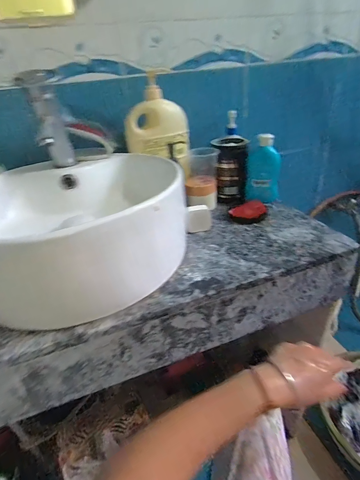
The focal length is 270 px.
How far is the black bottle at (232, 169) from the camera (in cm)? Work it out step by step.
Edges: (228, 136), (236, 204)
True span ≈ 17.3 cm
Span in the image = √((236 - 228)² + (204 - 136)²) = 68 px
Depth = focal length · true span / span in the image = 270 · 17.3 / 68 = 68.7 cm
